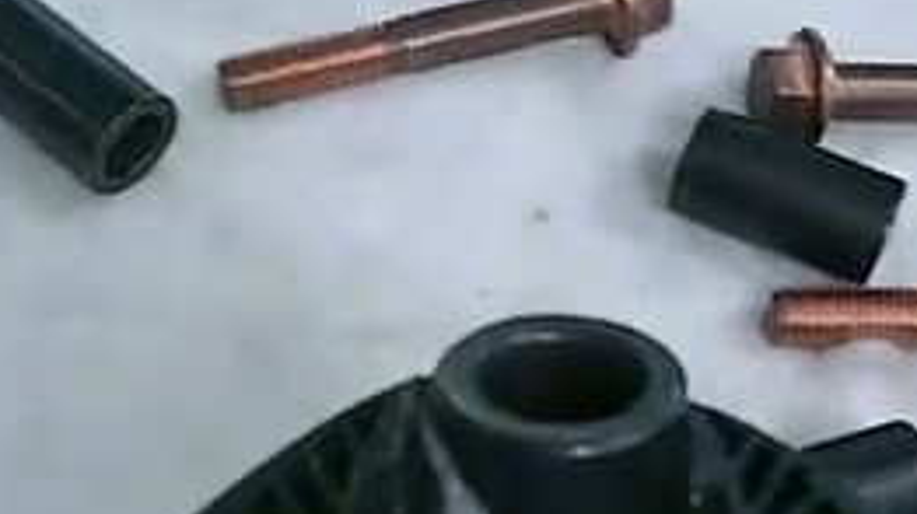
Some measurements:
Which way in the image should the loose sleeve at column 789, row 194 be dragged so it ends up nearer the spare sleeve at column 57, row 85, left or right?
Left.
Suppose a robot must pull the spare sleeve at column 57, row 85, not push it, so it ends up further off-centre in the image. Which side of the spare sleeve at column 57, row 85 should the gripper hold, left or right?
Left.
